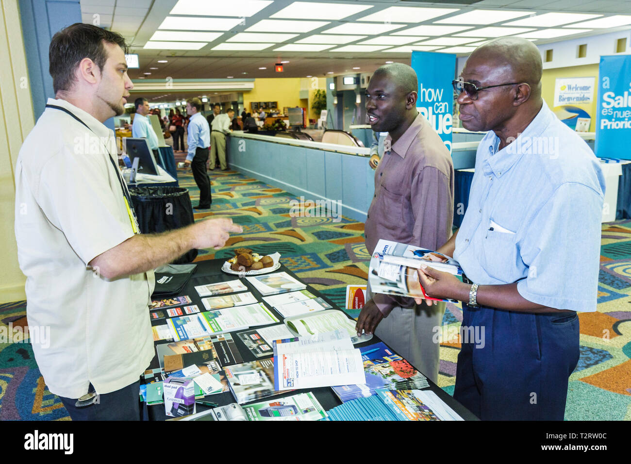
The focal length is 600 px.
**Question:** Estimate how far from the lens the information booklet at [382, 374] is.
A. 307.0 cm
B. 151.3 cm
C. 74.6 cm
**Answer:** B.

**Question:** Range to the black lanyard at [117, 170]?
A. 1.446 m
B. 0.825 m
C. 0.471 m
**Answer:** A.

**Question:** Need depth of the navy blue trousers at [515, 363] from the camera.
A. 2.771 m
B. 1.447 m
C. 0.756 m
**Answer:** B.

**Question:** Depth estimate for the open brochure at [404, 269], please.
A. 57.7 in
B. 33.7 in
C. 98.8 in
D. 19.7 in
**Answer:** A.

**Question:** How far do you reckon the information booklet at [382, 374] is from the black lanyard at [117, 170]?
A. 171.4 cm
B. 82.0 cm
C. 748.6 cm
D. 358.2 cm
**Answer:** B.

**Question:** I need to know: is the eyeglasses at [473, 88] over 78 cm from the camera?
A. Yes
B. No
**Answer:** A.

